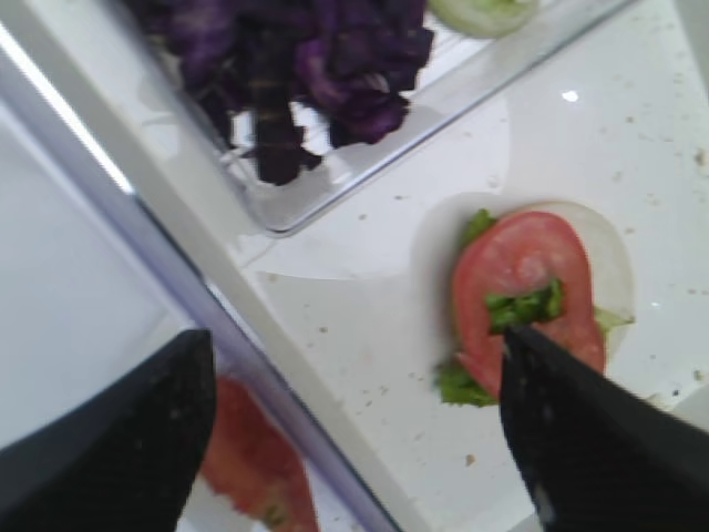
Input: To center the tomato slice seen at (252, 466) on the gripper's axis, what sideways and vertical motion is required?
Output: left 36 millimeters / down 71 millimeters
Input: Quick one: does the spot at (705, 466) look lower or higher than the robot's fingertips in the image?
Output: lower
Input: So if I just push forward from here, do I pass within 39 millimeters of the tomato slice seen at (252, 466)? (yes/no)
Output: no
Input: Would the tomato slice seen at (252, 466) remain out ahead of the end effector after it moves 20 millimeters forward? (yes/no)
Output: yes
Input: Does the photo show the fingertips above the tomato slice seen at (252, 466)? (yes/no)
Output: yes
